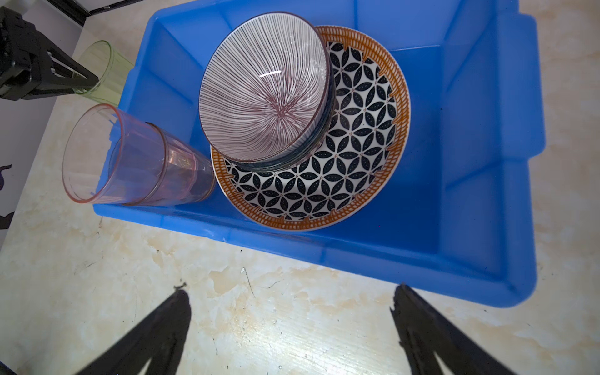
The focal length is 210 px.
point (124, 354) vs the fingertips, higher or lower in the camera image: Lower
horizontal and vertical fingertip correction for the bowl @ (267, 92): 20 millimetres left, then 64 millimetres up
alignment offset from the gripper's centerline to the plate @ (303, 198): 14 millimetres right, then 27 millimetres down
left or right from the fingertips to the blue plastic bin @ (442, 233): Right
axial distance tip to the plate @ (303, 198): 122 millimetres
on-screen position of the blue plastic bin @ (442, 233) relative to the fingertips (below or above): Above
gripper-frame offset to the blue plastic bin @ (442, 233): 143 millimetres right, then 44 millimetres down, then 89 millimetres forward
